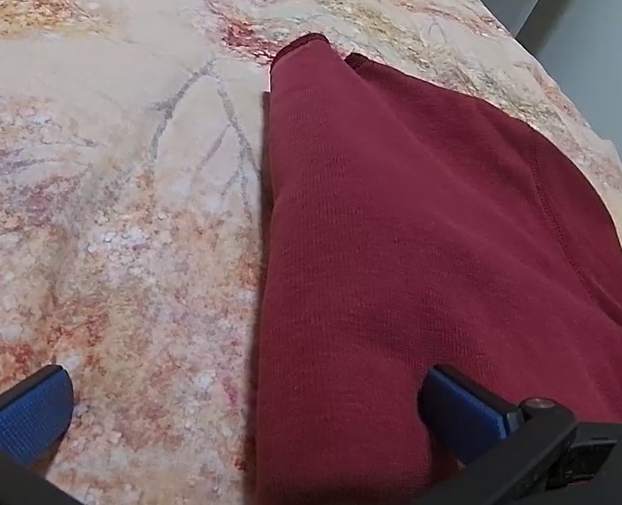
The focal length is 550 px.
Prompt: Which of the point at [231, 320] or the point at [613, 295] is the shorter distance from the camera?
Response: point at [231, 320]

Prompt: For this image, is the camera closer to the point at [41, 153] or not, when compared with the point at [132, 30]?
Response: yes

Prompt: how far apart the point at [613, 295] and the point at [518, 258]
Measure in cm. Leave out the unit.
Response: 9.3

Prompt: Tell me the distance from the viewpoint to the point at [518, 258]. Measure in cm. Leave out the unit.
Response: 22.4

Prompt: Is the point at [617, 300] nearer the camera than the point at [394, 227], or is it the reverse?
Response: point at [394, 227]

